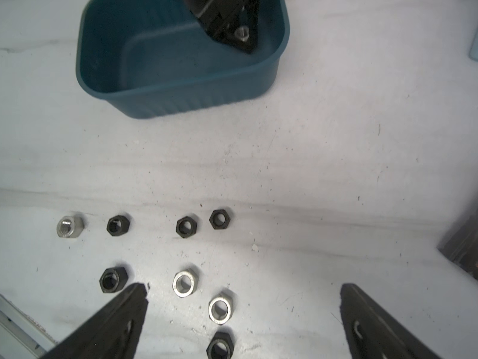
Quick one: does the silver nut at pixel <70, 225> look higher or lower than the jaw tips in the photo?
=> In the photo, the silver nut at pixel <70, 225> appears higher than the jaw tips.
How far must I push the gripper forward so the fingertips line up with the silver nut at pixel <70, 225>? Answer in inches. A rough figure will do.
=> The silver nut at pixel <70, 225> is 5 inches ahead.
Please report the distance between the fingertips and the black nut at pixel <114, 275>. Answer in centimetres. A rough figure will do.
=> The black nut at pixel <114, 275> is 21 centimetres away.
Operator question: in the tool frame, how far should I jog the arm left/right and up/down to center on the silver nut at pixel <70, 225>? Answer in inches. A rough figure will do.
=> In the end effector's frame, pointing the fingers straight at the silver nut at pixel <70, 225> calls for a shift of 9 inches to the left and 3 inches down.
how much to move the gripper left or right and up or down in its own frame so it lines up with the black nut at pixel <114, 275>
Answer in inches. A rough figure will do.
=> The in-plane displacement from the gripper axis to the black nut at pixel <114, 275> amounts to 6 inches to the left and 4 inches down.
